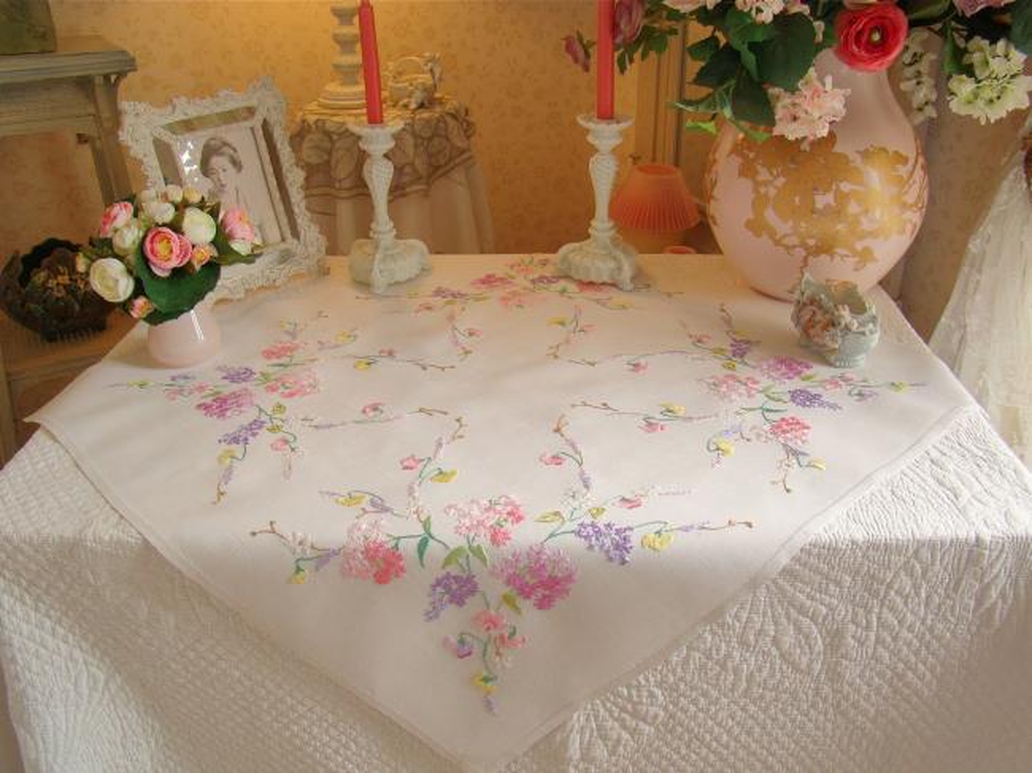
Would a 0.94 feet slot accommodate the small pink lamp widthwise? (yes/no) yes
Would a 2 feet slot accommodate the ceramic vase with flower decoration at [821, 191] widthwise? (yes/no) yes
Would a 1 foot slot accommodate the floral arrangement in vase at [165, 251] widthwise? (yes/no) yes
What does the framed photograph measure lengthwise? Lengthwise, the framed photograph comes in at around 1.0 feet.
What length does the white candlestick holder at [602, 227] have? Lengthwise, the white candlestick holder at [602, 227] comes in at around 0.8 feet.
